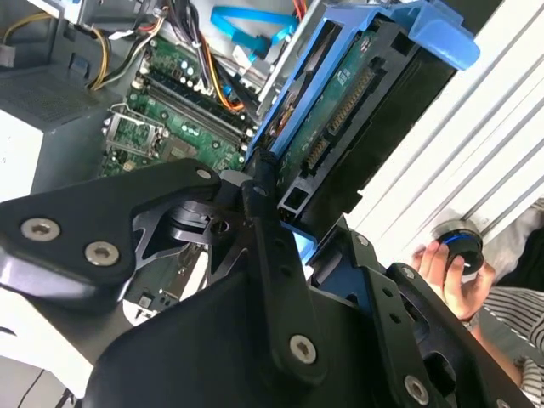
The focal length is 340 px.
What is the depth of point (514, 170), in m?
0.438
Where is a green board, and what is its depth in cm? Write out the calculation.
Position in the image: (341, 82)
Edges: (278, 183), (372, 33)
Span in pixels = √((372 - 278)² + (183 - 33)²) = 177 px
Actual span ≈ 6.2 cm
Depth = focal length · actual span / span in pixels = 340 · 6.2 / 177 = 11.9 cm
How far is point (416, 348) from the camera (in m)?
0.078
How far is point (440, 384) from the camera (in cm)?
9.1
